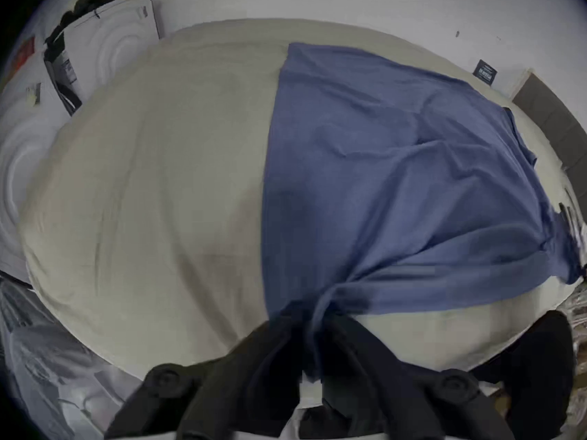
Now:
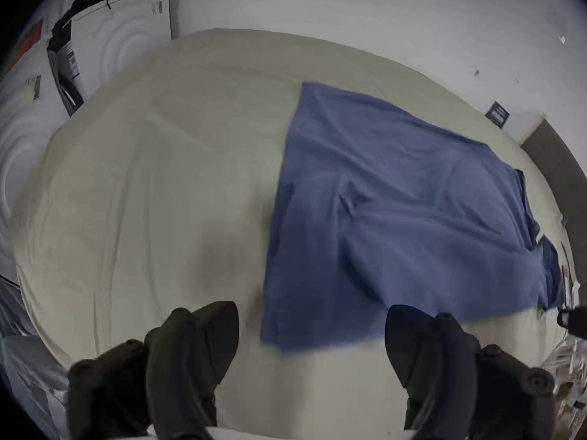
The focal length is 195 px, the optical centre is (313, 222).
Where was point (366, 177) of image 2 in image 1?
[350, 94]
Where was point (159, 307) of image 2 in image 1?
[169, 193]
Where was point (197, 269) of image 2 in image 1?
[208, 157]
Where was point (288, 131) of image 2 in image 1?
[280, 72]
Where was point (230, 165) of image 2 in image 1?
[234, 94]
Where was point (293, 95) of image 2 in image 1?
[282, 52]
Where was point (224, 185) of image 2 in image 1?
[230, 105]
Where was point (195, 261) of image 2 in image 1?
[207, 152]
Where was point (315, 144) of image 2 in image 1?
[304, 77]
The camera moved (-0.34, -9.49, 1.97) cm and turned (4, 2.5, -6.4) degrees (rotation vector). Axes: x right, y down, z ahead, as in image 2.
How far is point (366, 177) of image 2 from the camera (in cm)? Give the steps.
Match in image 1: (350, 94)
Lens distortion: too large to triangulate
Estimated depth ≈ 20.9 cm
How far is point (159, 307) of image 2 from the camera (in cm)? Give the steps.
Match in image 1: (169, 193)
Lens distortion: too large to triangulate
Estimated depth ≈ 11.1 cm
